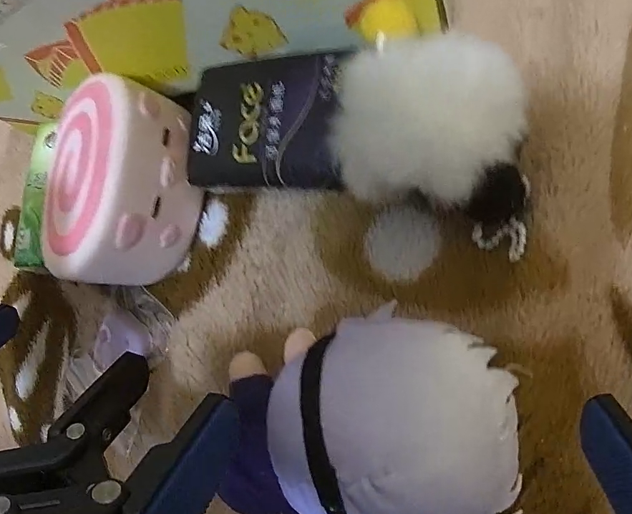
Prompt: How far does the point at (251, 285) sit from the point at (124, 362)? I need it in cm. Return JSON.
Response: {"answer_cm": 6}

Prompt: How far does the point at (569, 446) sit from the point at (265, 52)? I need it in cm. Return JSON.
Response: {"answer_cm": 17}

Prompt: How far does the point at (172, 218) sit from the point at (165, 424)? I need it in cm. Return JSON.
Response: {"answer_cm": 9}

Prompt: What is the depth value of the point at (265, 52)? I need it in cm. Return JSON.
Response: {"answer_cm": 15}

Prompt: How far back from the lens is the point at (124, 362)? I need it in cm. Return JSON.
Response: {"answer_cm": 15}

